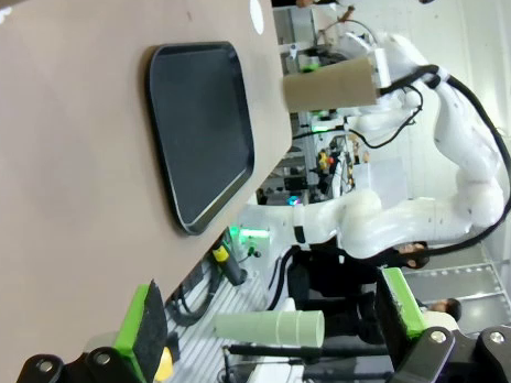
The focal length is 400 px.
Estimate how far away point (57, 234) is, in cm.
32.0
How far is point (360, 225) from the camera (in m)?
0.942
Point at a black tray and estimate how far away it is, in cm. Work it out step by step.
Pixel: (199, 117)
Opposite edges: (187, 44), (216, 212)
Span in pixels = √((216 − 187)² + (212 − 44)²) = 170 px
Physical span ≈ 26.1 cm
Depth = focal length × physical span / span in pixels = 400 × 26.1 / 170 = 61.4 cm
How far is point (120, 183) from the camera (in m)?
0.416
